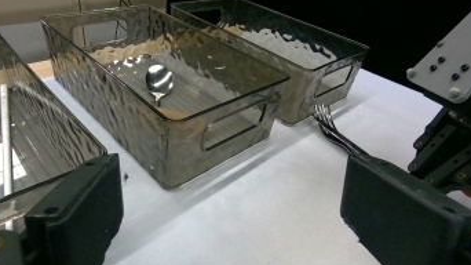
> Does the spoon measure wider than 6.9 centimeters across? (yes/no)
no
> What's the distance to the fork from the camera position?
approx. 35.2 centimeters
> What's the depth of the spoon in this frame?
approx. 37.9 centimeters
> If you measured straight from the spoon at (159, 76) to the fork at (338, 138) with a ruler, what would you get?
approx. 23.2 centimeters
